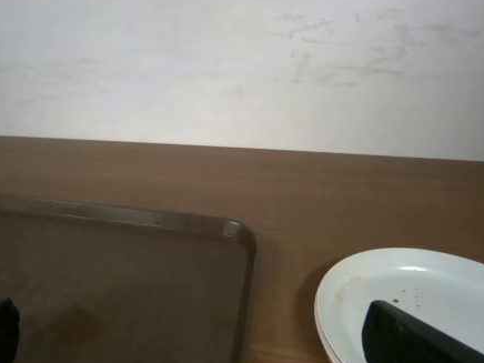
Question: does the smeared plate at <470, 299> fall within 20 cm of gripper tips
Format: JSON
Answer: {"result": false}

